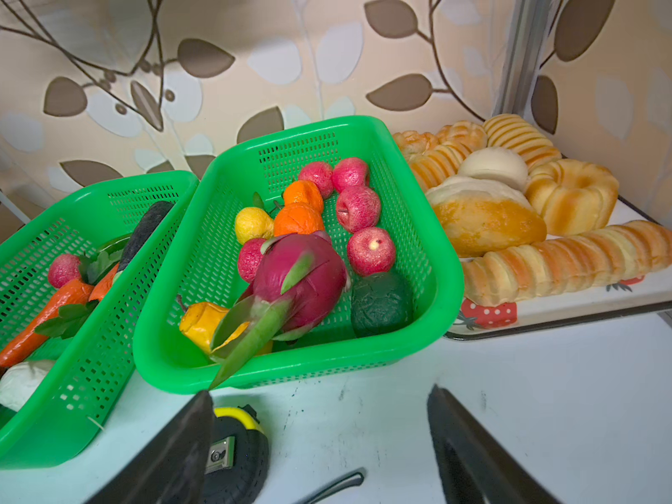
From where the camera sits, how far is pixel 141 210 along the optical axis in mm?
461

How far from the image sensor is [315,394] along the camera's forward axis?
26.4cm

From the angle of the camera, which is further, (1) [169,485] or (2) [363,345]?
(2) [363,345]

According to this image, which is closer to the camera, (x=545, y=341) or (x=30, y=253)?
(x=545, y=341)

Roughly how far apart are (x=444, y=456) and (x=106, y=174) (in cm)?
67.0

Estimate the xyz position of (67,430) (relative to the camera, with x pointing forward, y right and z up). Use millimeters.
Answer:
(234, -231, -144)

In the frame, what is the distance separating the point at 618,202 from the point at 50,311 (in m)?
0.709

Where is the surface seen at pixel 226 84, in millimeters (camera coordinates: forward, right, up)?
(441, -177, 254)

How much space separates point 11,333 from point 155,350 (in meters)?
0.321

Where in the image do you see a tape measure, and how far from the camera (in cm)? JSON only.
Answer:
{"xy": [239, 453], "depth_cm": 21.1}

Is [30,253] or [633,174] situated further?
[30,253]

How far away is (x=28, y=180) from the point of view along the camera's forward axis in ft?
1.667

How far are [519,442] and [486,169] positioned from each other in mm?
256

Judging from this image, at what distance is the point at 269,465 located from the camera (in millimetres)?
231

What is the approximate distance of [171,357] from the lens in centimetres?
21.8

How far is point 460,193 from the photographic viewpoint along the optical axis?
1.045 ft

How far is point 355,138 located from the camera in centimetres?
43.5

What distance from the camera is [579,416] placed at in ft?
0.735
